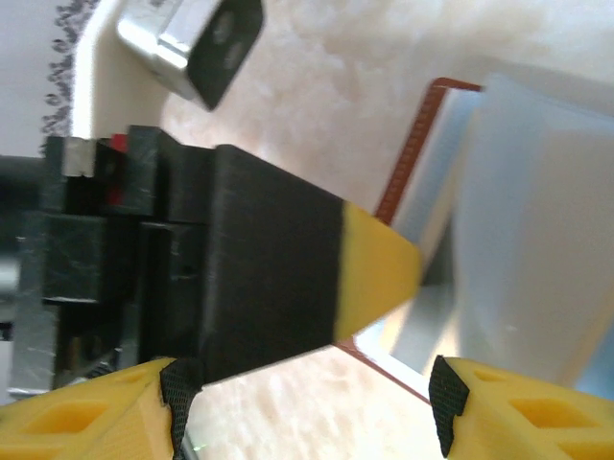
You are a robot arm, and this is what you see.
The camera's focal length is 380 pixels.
Which is closest to the camera between the point at column 584, row 399 and the point at column 114, row 39? Answer in a sentence.
The point at column 584, row 399 is in front.
Which is closest to the camera between the point at column 375, row 424 and the point at column 499, row 220? Answer in a sentence.
The point at column 499, row 220 is in front.
Calculate the distance from the point at column 551, row 294 to the point at column 375, row 424. Report lengths in inches. Tell me briefly.
3.6 inches or so.
What depth does the camera see the point at column 551, row 294 at (inches)? Answer in a sentence.
Its depth is about 4.6 inches.
So how far away from us is the point at column 118, row 43 in this picture (inches)? Answer in a sentence.
The point at column 118, row 43 sits about 4.4 inches away.
What is the depth value of the point at column 165, row 75 (inches)? Tell me briefly.
4.7 inches or so.
